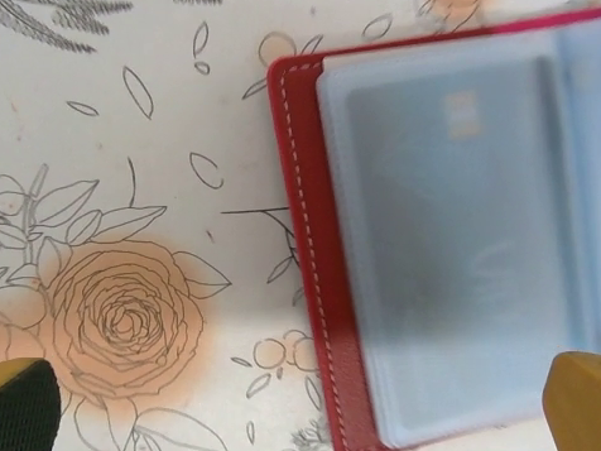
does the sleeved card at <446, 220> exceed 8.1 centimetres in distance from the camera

yes

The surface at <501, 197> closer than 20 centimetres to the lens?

yes

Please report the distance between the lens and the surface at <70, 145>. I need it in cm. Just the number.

11.7

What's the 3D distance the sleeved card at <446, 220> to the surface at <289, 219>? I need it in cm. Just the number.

3.9

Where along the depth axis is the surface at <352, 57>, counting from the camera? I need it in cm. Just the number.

11.5

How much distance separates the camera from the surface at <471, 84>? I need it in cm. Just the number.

11.8

